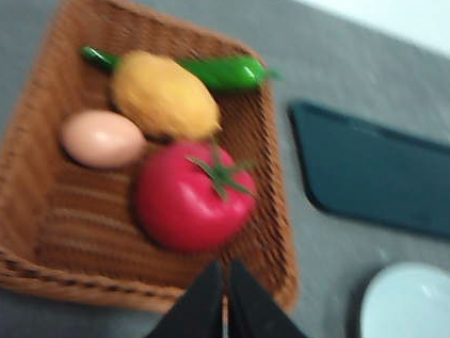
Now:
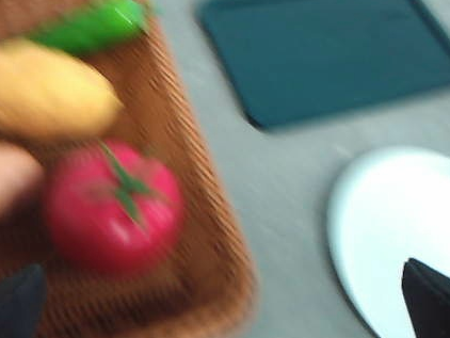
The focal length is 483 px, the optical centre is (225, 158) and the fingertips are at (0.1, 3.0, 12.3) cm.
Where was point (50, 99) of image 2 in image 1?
[175, 100]
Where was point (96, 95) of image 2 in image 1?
[208, 113]
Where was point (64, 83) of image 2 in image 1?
[190, 94]
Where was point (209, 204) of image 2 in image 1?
[273, 220]
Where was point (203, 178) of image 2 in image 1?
[274, 199]
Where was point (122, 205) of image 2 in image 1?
[214, 184]
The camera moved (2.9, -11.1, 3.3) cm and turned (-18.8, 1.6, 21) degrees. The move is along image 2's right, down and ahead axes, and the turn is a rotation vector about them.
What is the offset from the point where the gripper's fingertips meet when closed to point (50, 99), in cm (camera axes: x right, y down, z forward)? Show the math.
Same point in image 1: (175, 100)
Lens distortion: small
With the camera's turn undone = (175, 100) rotated by (18.8, -1.6, -21) degrees = (106, -43)
Shift in y = -43 − 99 = -142 px
Pixels from centre = -43 − 158 = -201 px
Depth = (focal length × move down − pixels from centre × move ahead) ÷ shift = (483 × (-11.1) − (-201) × 3.3) ÷ (-142) = (-5361.3 − (-663.3)) ÷ (-142) = -4698 ÷ (-142) = 33.1 cm
Right of the camera = (x − centre x) × depth ÷ focal length = (50 − 225) × 33.1 ÷ 483 = -12.0 cm
Down from the camera = (y − centre y) × depth ÷ focal length = (99 − 158) × 33.1 ÷ 483 = -4.0 cm
Offset = (right, down, depth) − fingertips = (-12.0, -4.0, 33.1) − (0.1, 3.0, 12.3) = (-12.1, -7.0, 20.8) cm
If I closed now, would that point be between the fingertips? no
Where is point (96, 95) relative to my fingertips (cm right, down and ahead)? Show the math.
Same point in image 1: (208, 113)
Lens distortion: small
With the camera's turn undone = (208, 113) rotated by (18.8, -1.6, -21) degrees = (146, -42)
Shift in y = -42 − 95 = -137 px
Pixels from centre = -42 − 158 = -200 px
Depth = (focal length × move down − pixels from centre × move ahead) ÷ shift = (483 × (-11.1) − (-200) × 3.3) ÷ (-137) = (-5361.3 − (-660)) ÷ (-137) = -4701.3 ÷ (-137) = 34.3 cm
Right of the camera = (x − centre x) × depth ÷ focal length = (96 − 225) × 34.3 ÷ 483 = -9.2 cm
Down from the camera = (y − centre y) × depth ÷ focal length = (95 − 158) × 34.3 ÷ 483 = -4.5 cm
Offset = (right, down, depth) − fingertips = (-9.2, -4.5, 34.3) − (0.1, 3.0, 12.3) = (-9.3, -7.5, 22.0) cm
If I closed now, would that point be between the fingertips? no
